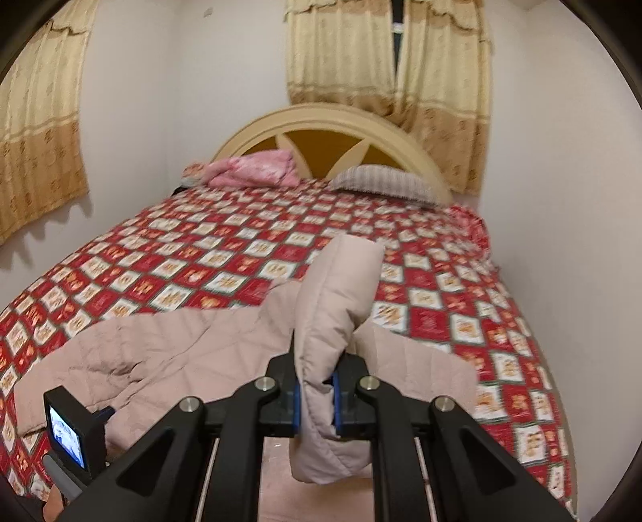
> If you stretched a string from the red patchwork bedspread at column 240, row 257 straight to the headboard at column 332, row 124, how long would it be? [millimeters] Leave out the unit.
1206
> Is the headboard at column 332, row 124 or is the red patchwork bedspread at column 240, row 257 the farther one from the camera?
headboard
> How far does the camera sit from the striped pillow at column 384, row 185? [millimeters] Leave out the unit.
1168
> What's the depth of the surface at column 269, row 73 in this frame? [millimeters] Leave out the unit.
1279
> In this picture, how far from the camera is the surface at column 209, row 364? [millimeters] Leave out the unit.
297
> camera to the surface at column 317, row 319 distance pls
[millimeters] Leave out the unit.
97
